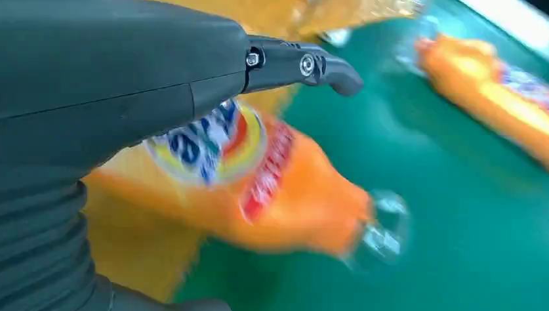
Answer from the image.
What depth does the camera see the spot at (362, 58) at (cm)? Return JSON.

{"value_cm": 33.6}

What depth does the camera see the spot at (262, 12) at (cm)? Return JSON.

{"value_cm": 30.1}

What depth does the camera see the spot at (438, 281) at (cm)? Return JSON.

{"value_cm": 21.0}

What depth does the camera see the spot at (412, 119) at (cm)? Return JSON.

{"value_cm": 30.3}

What depth does the camera see the spot at (370, 172) at (cm)? Return JSON.

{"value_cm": 24.5}

What depth does the camera see the spot at (533, 252) at (cm)? Return JSON.

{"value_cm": 25.5}

Can you tell if the spot at (424, 237) is more than 30 cm away from the camera? Return JSON.

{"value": false}

How far are the spot at (533, 252) and the spot at (362, 58) from each other (cm)? Return JSON.

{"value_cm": 26.1}

